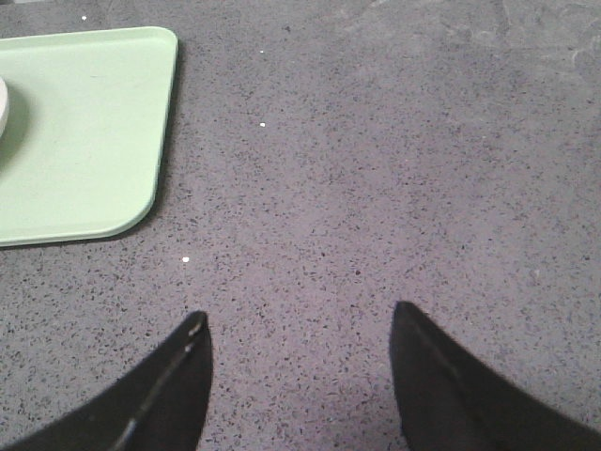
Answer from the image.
[request] Where along the depth axis is the surface at <369, 169>, counting from the camera?
[reply] About 14.3 inches.
[request] How distant is the surface at <265, 61> from the surface at <313, 371>?
[reply] About 12.2 inches.
[request] Along the viewing direction, how far away is the surface at <169, 94>?
[reply] About 16.2 inches.
[request] the depth at the surface at <261, 337>?
[reply] About 11.1 inches.
[request] I'm trying to figure out how much farther back the surface at <265, 61> is than the surface at <291, 342>. Any idea?
[reply] About 7.1 inches.
